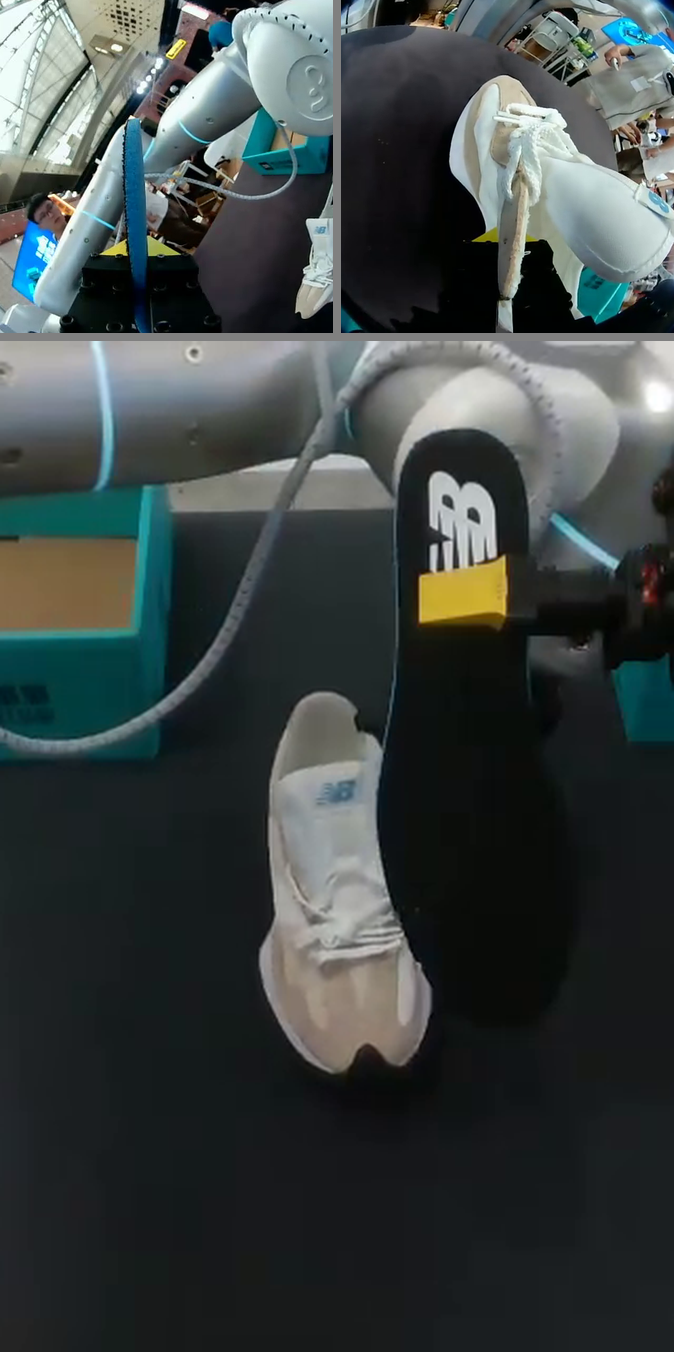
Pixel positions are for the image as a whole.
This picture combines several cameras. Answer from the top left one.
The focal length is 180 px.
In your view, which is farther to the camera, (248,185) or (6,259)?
(6,259)

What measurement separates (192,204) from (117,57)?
5.888 metres

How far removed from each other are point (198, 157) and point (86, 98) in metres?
5.135

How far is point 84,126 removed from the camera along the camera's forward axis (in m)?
6.142

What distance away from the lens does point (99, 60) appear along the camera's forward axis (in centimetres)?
539.4

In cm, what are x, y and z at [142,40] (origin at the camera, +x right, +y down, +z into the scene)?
(-70.8, -468.8, 519.0)

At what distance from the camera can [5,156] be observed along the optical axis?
10.583ft

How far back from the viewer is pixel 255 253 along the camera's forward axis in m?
0.501

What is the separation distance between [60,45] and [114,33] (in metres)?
2.112

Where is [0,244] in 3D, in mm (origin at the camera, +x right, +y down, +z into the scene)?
(-2888, 1383, 1789)

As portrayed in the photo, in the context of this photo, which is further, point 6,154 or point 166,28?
point 166,28

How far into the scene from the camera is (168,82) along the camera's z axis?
6.405 metres

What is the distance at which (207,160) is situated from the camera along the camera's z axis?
1.670m

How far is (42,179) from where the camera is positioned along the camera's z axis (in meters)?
5.085

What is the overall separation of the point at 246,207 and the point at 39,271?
1624 millimetres

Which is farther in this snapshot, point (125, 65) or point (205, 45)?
point (125, 65)

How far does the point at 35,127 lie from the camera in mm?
4184
